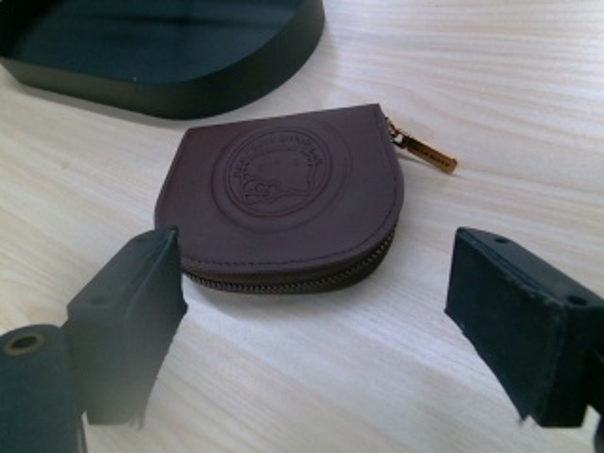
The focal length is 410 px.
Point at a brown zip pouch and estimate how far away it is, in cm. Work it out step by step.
Pixel: (284, 191)
Edges: (155, 221), (402, 191)
Size in pixels = √((402 - 155)² + (221 - 191)²) = 249 px
True size ≈ 10.6 cm
Depth = focal length × true size / size in pixels = 410 × 10.6 / 249 = 17.5 cm
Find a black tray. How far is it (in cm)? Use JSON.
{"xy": [168, 59], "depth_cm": 29.0}
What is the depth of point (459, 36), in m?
0.231
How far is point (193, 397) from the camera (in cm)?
16.7
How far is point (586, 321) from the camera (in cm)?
6.5
